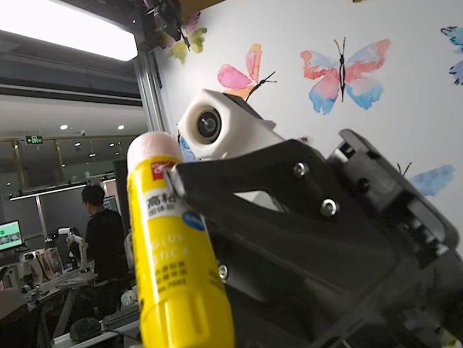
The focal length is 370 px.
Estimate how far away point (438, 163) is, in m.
0.596
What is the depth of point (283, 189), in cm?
15.3
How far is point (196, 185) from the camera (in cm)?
12.3
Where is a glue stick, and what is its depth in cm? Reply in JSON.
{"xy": [187, 316], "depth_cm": 9.1}
